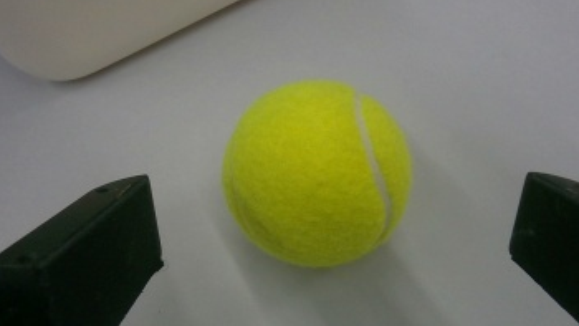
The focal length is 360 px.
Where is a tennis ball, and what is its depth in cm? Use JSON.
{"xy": [318, 171], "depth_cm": 10.1}
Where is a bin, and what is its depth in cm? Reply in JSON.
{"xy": [83, 32], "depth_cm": 18.3}
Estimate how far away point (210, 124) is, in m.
0.187
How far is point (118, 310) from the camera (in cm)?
7.4
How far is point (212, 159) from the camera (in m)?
0.176
